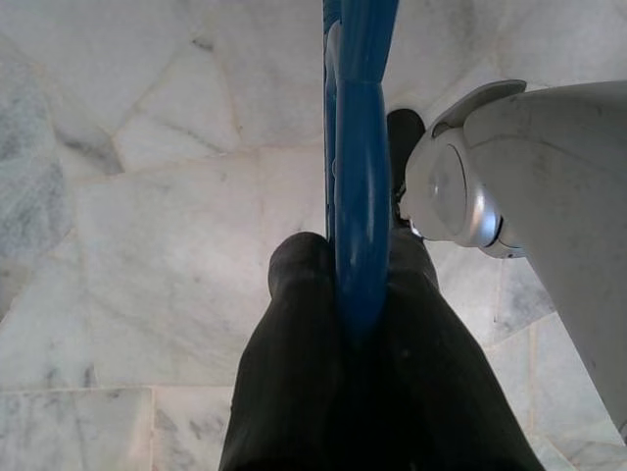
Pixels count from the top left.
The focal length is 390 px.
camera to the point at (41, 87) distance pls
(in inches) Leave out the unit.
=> 24
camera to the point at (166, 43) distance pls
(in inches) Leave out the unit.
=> 22
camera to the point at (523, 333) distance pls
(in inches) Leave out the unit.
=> 25
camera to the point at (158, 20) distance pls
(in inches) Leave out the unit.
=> 22
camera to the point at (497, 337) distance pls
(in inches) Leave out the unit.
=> 25
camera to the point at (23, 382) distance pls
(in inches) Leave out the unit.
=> 29
